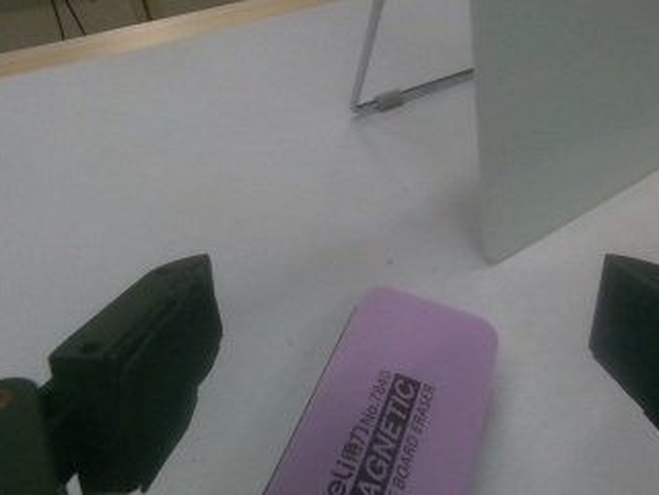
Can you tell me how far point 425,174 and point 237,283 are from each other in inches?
4.81

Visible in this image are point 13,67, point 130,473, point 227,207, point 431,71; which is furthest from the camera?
point 13,67

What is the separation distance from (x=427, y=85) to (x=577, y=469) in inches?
9.92

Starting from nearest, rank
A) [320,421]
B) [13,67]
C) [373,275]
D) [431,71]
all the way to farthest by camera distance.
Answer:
[320,421] < [373,275] < [431,71] < [13,67]

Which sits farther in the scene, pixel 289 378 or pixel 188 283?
pixel 289 378

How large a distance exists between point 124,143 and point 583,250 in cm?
26.6

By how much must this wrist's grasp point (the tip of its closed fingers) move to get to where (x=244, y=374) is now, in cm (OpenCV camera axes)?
(-5.0, 4.1, 6.2)

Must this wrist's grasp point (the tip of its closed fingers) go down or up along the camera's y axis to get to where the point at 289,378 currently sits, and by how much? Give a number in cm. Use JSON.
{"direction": "down", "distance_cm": 4.3}

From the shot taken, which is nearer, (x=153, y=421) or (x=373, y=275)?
(x=153, y=421)

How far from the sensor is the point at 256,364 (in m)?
0.18

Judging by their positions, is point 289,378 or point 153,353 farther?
point 289,378

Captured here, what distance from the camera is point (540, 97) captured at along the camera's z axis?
18.2cm

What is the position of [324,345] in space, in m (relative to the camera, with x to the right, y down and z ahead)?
(-0.002, 0.040, 0.182)

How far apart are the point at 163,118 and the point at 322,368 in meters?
0.20

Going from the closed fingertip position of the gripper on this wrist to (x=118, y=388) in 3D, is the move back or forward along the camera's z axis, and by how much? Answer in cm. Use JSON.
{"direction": "back", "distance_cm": 5.0}

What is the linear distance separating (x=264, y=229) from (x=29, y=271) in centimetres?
10.8

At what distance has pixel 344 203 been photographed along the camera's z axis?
239 millimetres

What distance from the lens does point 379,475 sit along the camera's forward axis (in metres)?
0.12

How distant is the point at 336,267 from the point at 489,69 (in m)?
0.10

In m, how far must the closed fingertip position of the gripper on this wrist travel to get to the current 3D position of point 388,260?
0.10

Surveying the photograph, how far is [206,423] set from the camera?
0.533 feet

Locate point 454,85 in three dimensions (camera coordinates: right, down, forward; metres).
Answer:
(0.091, -0.118, 0.321)

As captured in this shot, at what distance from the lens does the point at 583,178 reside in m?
0.22

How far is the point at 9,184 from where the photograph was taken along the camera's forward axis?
0.26m

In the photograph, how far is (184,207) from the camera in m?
0.24

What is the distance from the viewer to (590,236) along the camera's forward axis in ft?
0.71

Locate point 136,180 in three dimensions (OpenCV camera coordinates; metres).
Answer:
(-0.107, -0.037, 0.255)
